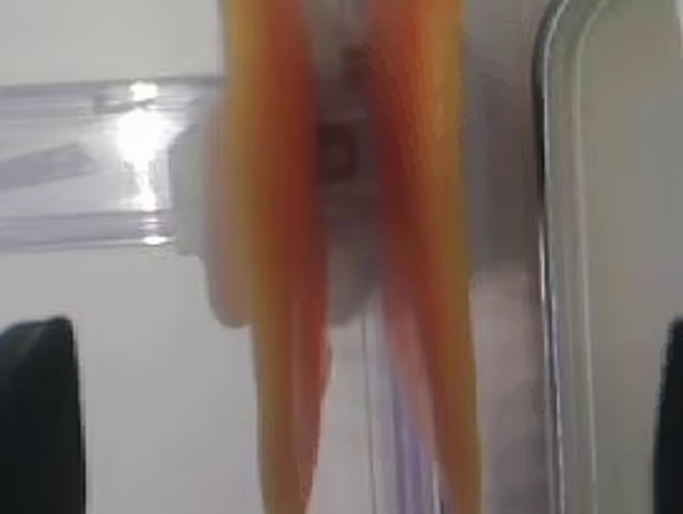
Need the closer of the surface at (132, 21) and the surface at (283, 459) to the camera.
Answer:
The surface at (283, 459)
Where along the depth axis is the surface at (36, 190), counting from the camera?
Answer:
262 millimetres
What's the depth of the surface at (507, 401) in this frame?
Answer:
269 millimetres
